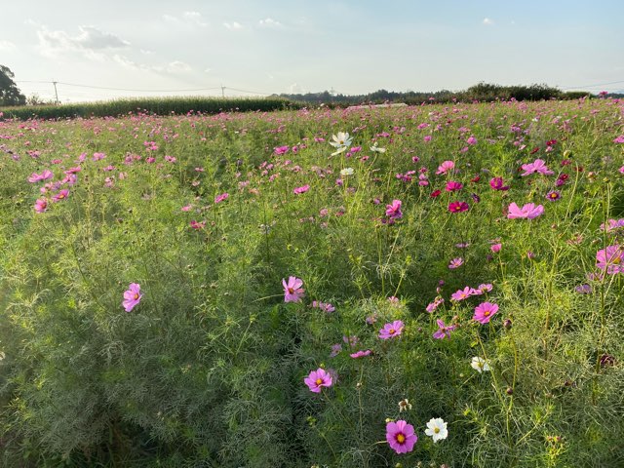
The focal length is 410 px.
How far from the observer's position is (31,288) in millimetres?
2129

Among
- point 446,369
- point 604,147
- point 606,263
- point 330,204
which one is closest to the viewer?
point 606,263

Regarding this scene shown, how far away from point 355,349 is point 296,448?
0.50m

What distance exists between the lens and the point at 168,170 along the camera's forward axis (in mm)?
4016

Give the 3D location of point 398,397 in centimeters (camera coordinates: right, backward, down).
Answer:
(30, -141, 57)

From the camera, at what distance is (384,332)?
4.50 feet

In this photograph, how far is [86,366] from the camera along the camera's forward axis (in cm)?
168

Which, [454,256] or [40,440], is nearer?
[40,440]

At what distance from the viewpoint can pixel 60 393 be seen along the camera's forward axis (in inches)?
66.1

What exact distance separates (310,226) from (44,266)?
1.48 metres

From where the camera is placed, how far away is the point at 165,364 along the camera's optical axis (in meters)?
1.64

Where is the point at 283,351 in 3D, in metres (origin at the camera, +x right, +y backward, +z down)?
(-0.13, -1.87, 0.54)

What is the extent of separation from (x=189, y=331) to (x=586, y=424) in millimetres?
1422

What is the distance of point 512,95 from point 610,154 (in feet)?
45.9

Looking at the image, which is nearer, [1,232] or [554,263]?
[554,263]

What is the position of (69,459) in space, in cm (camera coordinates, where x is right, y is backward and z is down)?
(-105, -176, 98)

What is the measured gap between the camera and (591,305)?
143cm

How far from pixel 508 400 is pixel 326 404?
2.01 feet

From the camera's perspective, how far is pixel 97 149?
6125 millimetres

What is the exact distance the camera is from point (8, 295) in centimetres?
199

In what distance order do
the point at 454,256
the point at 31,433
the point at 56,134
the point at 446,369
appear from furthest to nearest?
1. the point at 56,134
2. the point at 454,256
3. the point at 31,433
4. the point at 446,369

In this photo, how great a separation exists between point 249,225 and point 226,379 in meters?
1.03

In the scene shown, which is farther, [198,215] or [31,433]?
[198,215]
